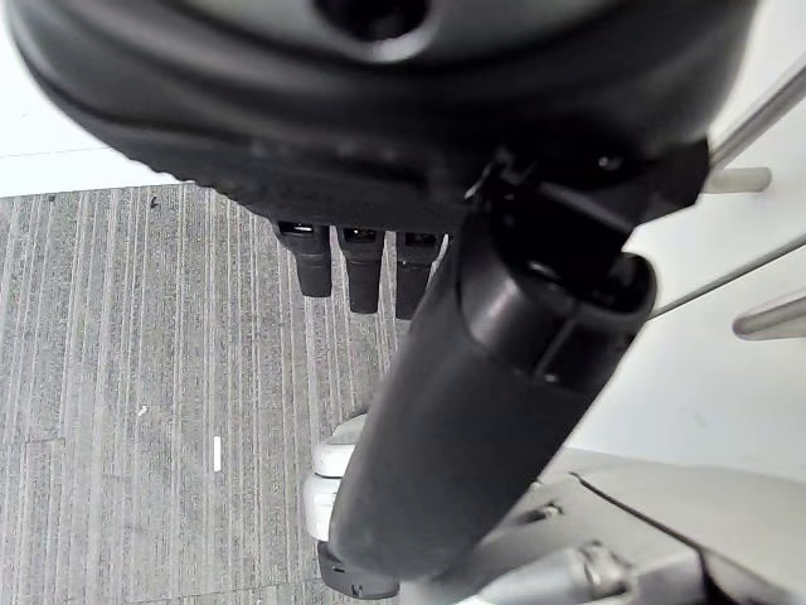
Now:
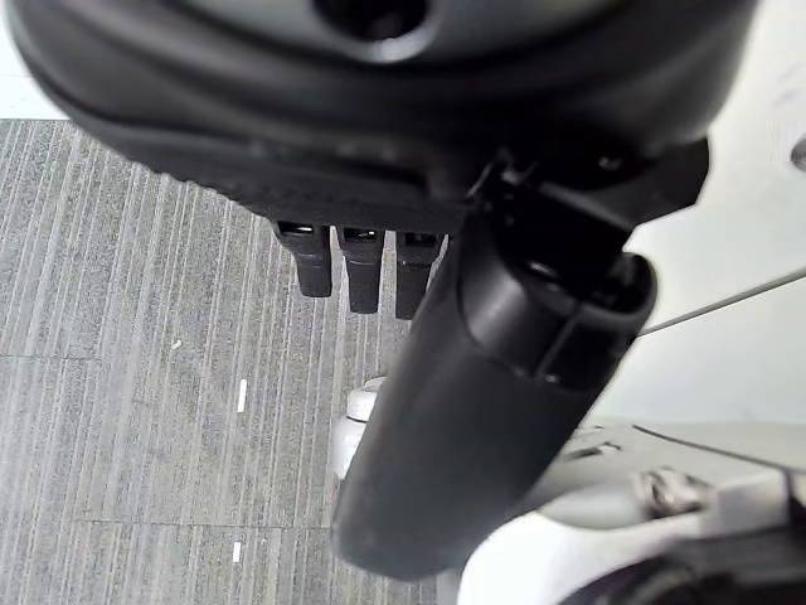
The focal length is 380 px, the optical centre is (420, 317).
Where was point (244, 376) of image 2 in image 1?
[217, 433]
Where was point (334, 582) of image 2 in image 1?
out of view
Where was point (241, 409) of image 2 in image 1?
[217, 467]
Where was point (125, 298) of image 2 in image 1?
[82, 370]
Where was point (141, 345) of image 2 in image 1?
[105, 418]
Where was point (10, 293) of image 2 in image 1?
out of view
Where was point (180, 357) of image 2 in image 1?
[147, 423]
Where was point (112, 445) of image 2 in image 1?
[87, 527]
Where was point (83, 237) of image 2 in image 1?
[32, 314]
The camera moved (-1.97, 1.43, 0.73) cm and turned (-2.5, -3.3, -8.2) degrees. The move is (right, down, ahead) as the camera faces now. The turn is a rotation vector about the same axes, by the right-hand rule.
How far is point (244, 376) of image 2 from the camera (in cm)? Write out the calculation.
Same point in image 1: (217, 433)
Lens distortion: small
Without the rotation = (217, 433) rotated by (2.5, 3.3, 8.2) degrees = (234, 385)
Shift in x = 234 - 244 = -10 px
Pixels from centre = 234 - 420 = -186 px
Depth = (focal length × move right - pixels from centre × move ahead) / shift = (380 × (-1.97) - (-186) × 0.73) / (-10) = (-748.6 - (-135.78)) / (-10) = -612.82 / (-10) = 61.3 cm
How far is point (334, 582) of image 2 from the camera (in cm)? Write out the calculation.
Same point in image 1: out of view, so can't triangulate
Depth by eye ≈ 54.9 cm
